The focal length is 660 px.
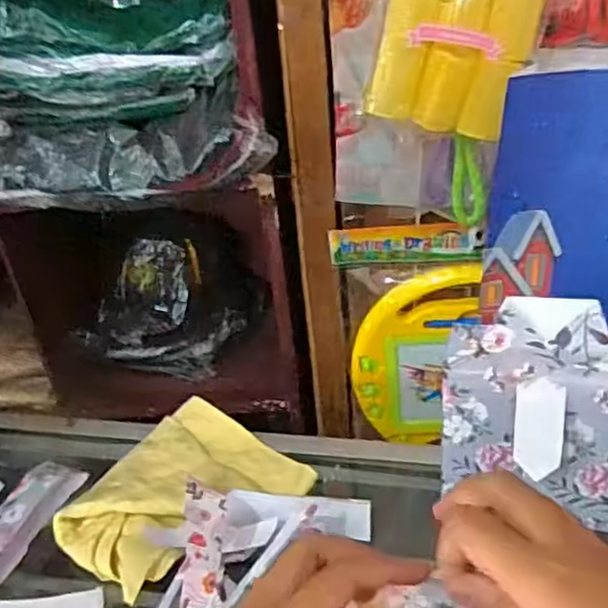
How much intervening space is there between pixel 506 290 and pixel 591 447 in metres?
0.185

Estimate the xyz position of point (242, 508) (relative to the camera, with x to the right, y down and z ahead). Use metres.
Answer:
(-0.048, 0.160, 0.504)

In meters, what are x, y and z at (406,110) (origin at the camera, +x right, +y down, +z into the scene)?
(0.088, -0.167, 0.590)

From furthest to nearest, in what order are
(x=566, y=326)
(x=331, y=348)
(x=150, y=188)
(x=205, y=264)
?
(x=205, y=264), (x=331, y=348), (x=150, y=188), (x=566, y=326)

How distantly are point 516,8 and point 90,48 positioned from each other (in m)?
0.447

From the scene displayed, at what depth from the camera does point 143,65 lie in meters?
0.721

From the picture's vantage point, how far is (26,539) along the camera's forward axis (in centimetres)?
53.0

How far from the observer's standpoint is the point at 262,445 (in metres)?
0.612

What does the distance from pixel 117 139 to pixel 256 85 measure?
0.161 m

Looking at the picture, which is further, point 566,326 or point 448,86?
point 448,86

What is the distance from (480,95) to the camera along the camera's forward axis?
1.867 feet

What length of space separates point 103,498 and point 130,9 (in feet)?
1.758

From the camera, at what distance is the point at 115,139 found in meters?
0.710

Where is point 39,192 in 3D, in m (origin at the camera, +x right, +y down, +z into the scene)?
(-0.296, -0.124, 0.731)

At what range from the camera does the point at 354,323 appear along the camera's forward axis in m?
0.812

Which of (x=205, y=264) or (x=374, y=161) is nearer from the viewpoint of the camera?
(x=374, y=161)

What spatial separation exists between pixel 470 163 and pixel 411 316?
0.208m

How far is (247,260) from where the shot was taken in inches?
40.84

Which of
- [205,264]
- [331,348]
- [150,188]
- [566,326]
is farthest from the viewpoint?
[205,264]

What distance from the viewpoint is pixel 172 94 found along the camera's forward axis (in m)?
0.711

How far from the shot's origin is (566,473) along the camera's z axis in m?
0.480

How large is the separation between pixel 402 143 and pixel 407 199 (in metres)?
0.061

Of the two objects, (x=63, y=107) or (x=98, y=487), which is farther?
(x=63, y=107)
